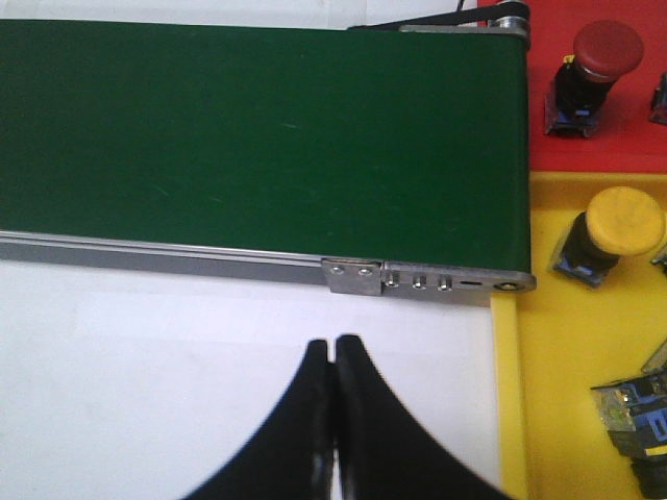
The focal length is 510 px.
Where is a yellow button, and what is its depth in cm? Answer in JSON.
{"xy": [623, 216], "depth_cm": 26.4}
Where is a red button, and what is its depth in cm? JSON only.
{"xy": [608, 46], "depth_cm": 29.6}
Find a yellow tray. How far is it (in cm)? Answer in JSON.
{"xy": [570, 338], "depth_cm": 32.0}
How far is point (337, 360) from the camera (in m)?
0.101
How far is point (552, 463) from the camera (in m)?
0.298
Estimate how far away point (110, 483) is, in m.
0.313
